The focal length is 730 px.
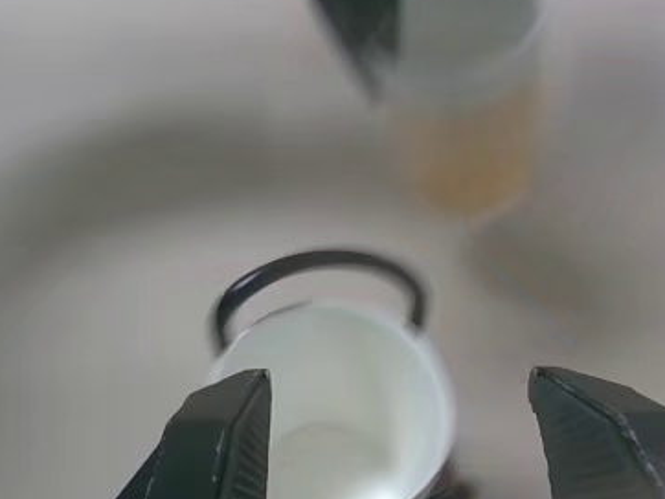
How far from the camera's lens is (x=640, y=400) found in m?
0.079

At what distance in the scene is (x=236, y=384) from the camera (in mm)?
89

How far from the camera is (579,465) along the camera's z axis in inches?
3.28

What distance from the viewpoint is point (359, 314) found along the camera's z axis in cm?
24.0

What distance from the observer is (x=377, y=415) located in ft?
0.815

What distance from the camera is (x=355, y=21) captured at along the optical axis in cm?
28.3

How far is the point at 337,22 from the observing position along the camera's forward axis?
0.283m
